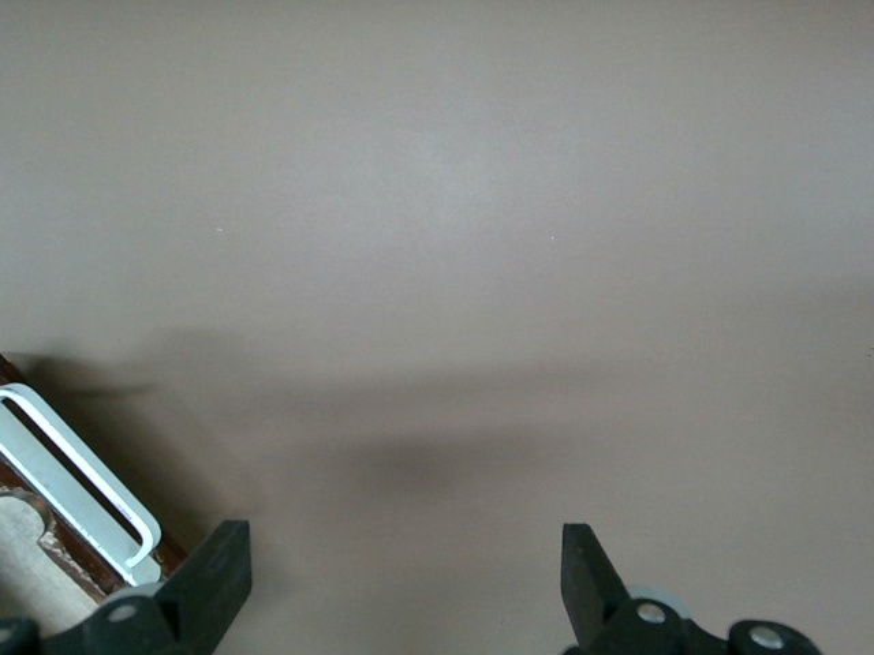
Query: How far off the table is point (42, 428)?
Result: 15.4 centimeters
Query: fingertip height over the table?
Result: 39.2 centimeters
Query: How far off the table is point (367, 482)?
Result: 0.0 centimeters
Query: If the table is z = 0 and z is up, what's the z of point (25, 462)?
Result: 17.1 centimeters
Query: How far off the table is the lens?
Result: 54.5 centimeters
